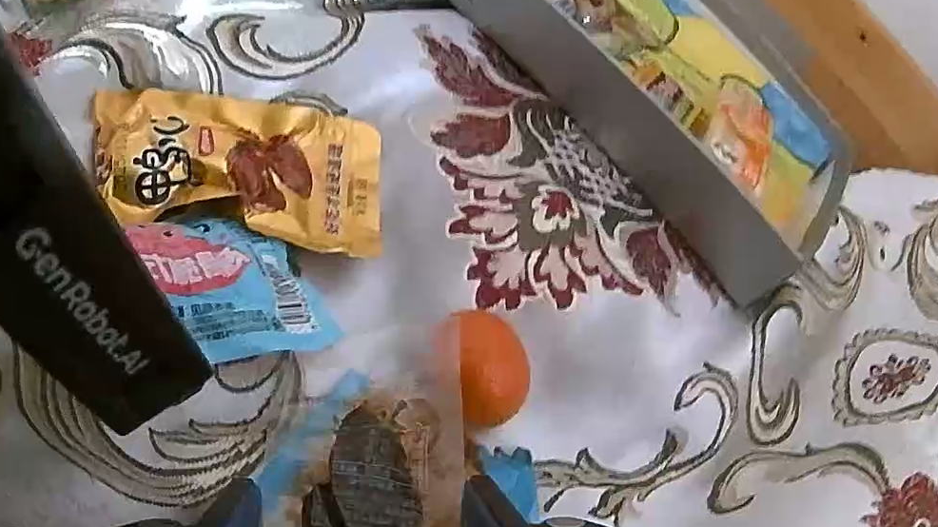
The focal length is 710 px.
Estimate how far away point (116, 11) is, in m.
0.239
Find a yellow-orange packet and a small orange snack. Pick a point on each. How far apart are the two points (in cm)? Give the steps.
Yellow-orange packet: pixel (303, 167), depth ≈ 23.5 cm
Small orange snack: pixel (494, 361), depth ≈ 22.0 cm
Offset in the image plane ≈ 8.8 cm
Depth offset = 23.5 - 22.0 = 1.5 cm
Distance = sqrt(offset in the image plane^2 + depth offset^2) = sqrt(8.8^2 + 1.5^2) = 8.9 cm
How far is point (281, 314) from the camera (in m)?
0.206
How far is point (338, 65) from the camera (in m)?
0.260
